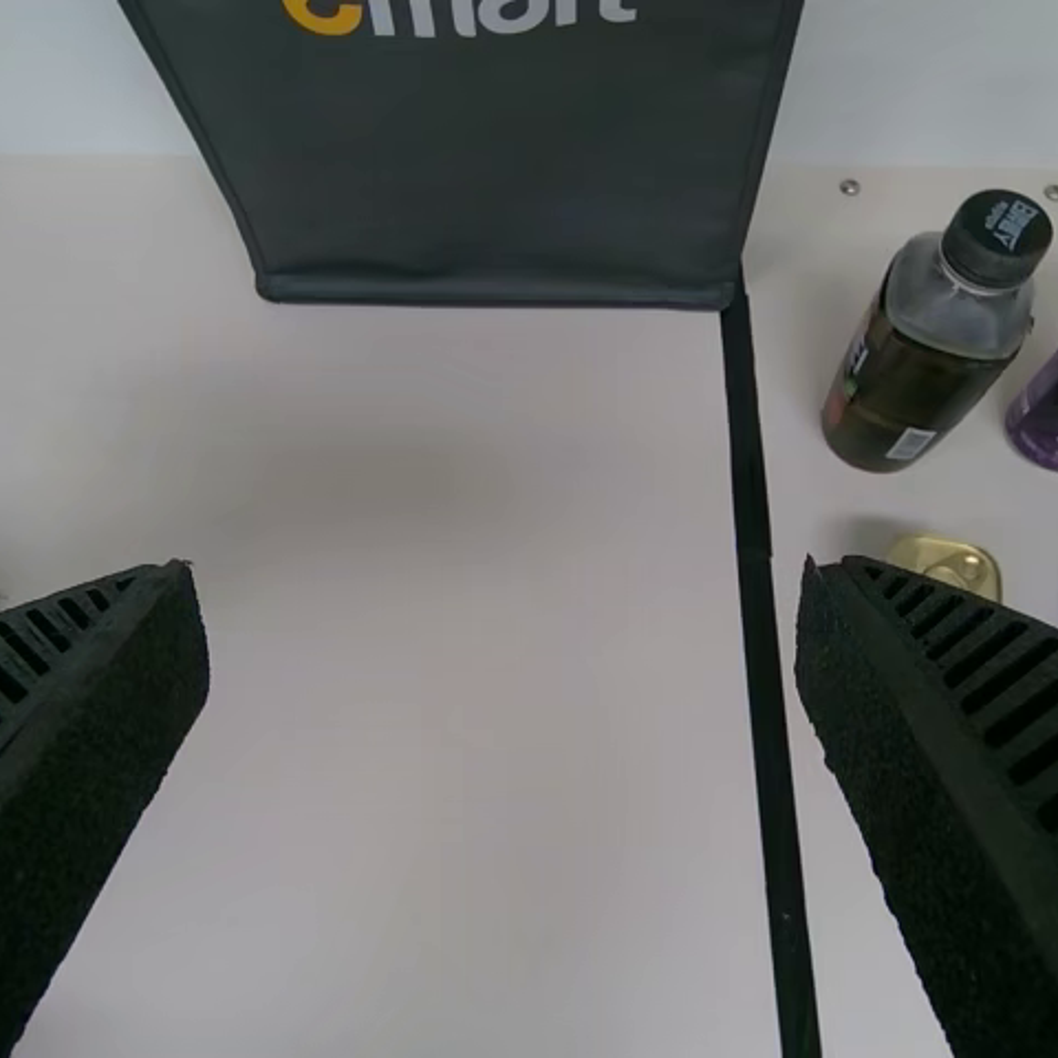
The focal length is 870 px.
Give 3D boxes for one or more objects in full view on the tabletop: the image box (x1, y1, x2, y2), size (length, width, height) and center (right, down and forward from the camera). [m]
- plastic bottle: [822, 190, 1054, 472]; [0.064, 0.051, 0.167]; [0.192, -0.084, 0.423] m

